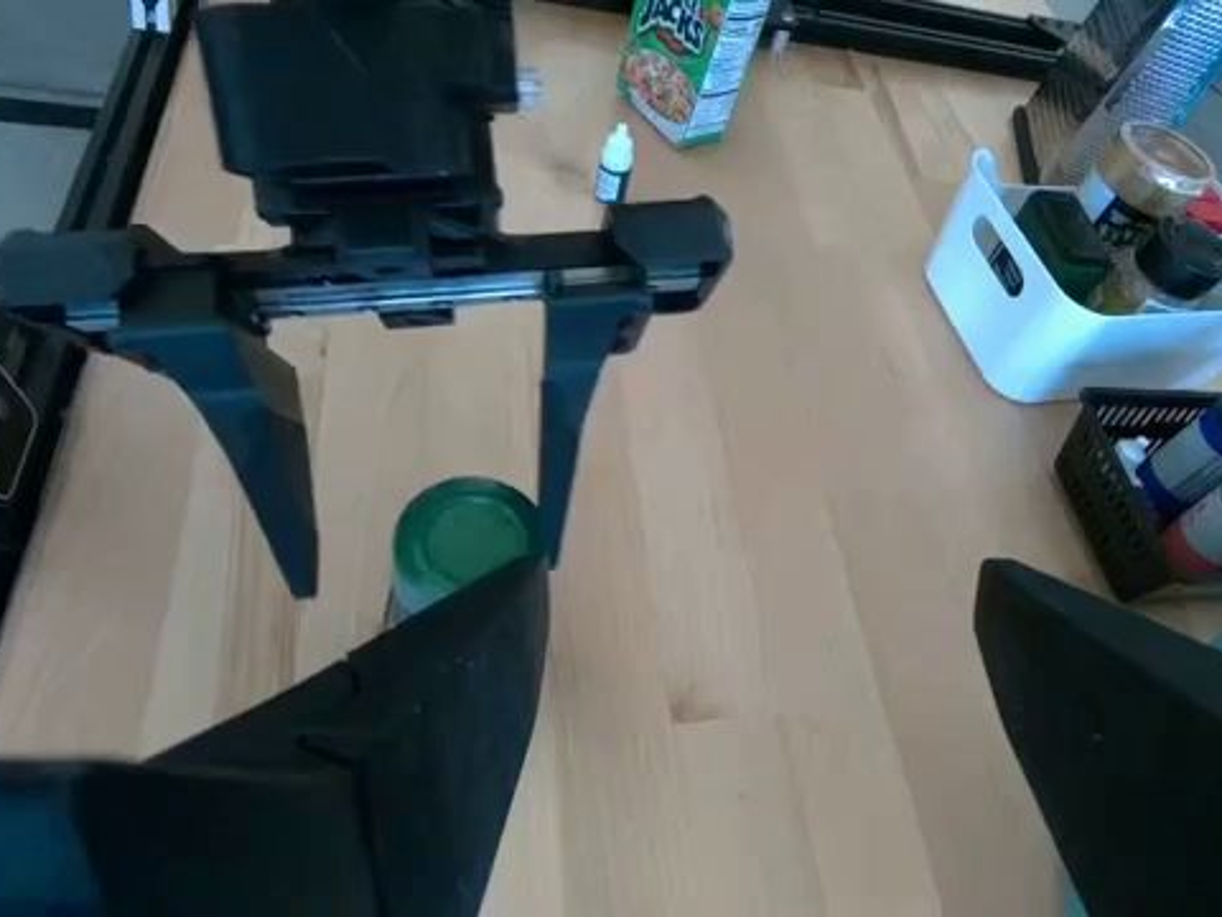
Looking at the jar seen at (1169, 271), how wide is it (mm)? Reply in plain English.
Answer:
The width of the jar seen at (1169, 271) is 41 millimetres.
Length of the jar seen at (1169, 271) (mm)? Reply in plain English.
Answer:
In real life, the jar seen at (1169, 271) is about 64 millimetres long.
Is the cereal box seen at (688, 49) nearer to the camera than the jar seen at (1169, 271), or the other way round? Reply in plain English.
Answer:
In the comparison between the jar seen at (1169, 271) and the cereal box seen at (688, 49), the closer to the camera is the jar.
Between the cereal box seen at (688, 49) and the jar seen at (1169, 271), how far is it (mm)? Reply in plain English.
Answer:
Between the jar seen at (1169, 271) and the cereal box seen at (688, 49), the distance is 305 millimetres.
